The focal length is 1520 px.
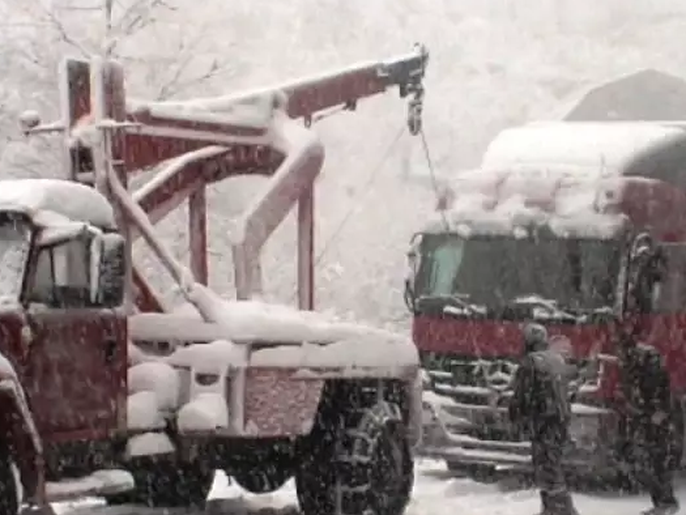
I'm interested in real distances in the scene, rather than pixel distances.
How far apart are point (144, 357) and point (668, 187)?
25.3ft

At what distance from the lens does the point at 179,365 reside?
10.8 meters

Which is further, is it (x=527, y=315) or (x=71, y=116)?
(x=527, y=315)

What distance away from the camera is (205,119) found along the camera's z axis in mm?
12203

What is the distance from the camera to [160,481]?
13.1 meters

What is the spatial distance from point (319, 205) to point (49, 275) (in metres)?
39.6

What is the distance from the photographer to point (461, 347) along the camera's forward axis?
16.4m

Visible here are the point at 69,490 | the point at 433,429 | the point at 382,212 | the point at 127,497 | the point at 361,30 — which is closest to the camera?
the point at 69,490

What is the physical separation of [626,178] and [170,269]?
22.7 ft

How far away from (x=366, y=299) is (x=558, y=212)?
29.7 meters

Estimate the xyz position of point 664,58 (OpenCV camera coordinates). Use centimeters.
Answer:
(1286, -797, 6091)

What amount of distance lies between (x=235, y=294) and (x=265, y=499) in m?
2.48

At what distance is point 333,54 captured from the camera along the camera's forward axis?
54.4m

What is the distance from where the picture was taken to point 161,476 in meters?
12.9

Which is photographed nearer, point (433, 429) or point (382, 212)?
point (433, 429)

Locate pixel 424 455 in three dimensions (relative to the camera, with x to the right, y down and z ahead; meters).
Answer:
(0.88, 2.16, 16.45)

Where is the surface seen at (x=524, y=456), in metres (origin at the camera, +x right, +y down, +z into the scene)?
(1.85, 2.03, 15.35)

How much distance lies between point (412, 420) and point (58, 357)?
4.17 metres

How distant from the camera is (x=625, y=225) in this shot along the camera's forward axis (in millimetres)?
15992

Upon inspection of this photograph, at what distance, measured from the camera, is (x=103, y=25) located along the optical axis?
26.4 m

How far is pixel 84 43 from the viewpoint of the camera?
26.3 m

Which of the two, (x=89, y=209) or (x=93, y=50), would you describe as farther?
(x=93, y=50)

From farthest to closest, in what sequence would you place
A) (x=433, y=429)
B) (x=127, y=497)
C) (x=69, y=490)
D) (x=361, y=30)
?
(x=361, y=30), (x=433, y=429), (x=127, y=497), (x=69, y=490)
